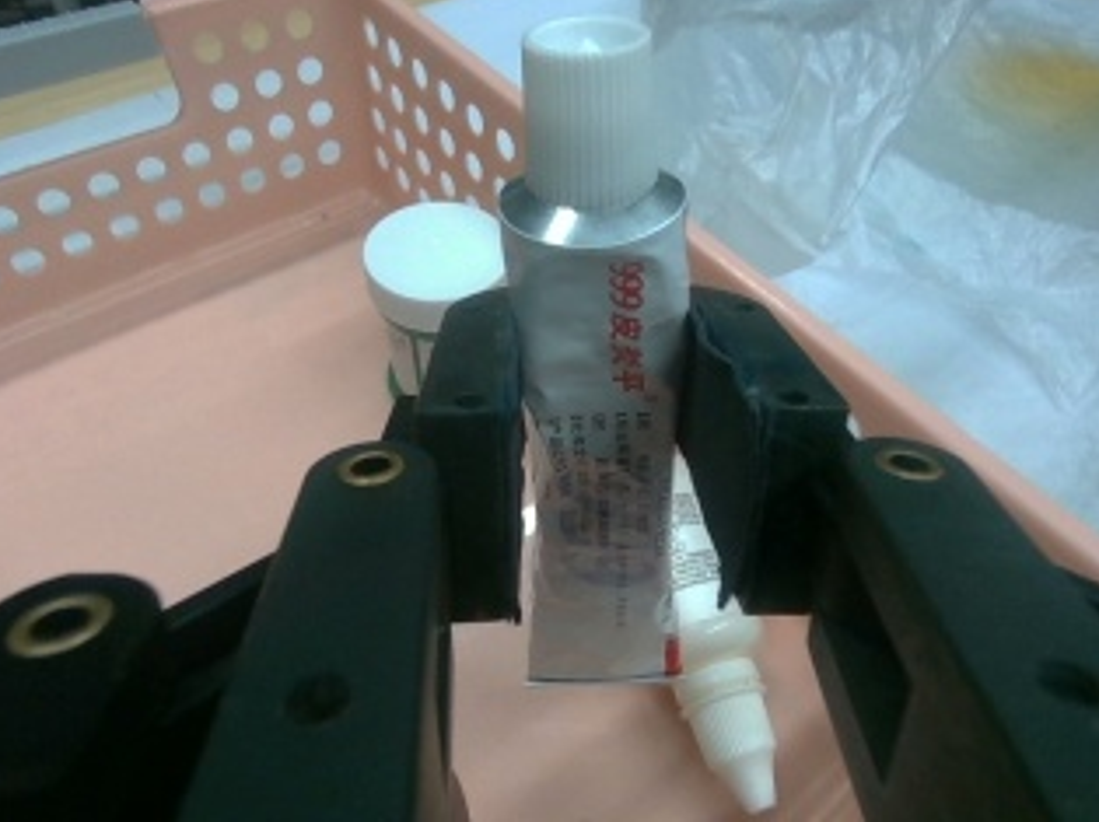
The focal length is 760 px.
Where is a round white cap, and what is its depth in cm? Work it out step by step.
Position in the image: (589, 54)
Endpoints: (527, 115), (653, 111)
Size in the image = √((653 - 527)² + (115 - 111)²) = 126 px
Physical size ≈ 1.5 cm
Distance = focal length · physical size / size in the image = 760 · 1.5 / 126 = 9.0 cm
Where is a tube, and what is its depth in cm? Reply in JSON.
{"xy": [593, 204], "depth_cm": 9.4}
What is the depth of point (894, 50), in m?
0.381
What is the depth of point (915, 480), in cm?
7.4
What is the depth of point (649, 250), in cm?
9.4
